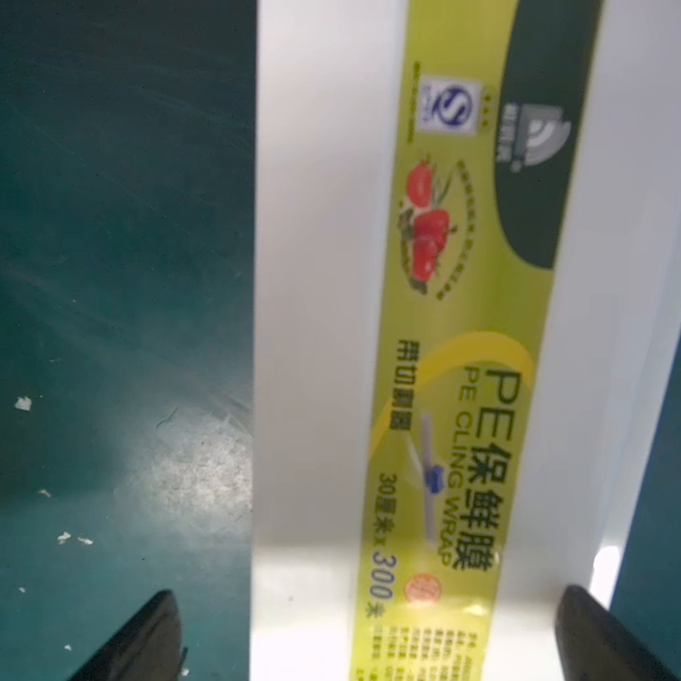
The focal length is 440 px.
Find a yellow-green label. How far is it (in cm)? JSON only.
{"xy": [496, 69], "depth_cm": 7.3}
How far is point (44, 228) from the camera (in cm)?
16.5
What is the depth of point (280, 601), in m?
0.10
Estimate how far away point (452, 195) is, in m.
0.08
